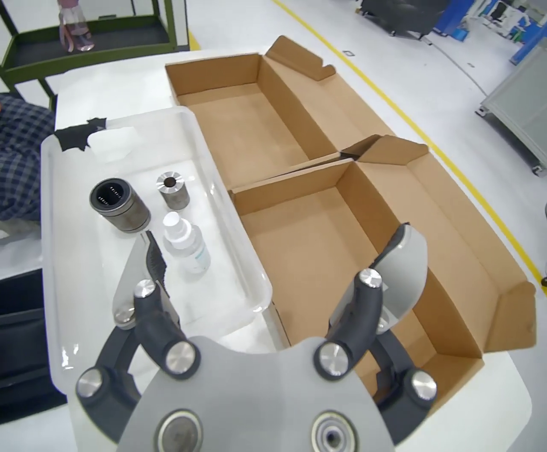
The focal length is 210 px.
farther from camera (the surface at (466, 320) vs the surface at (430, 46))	the surface at (430, 46)
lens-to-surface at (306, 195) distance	0.37 m
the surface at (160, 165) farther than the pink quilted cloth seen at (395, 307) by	can't see any pink quilted cloth
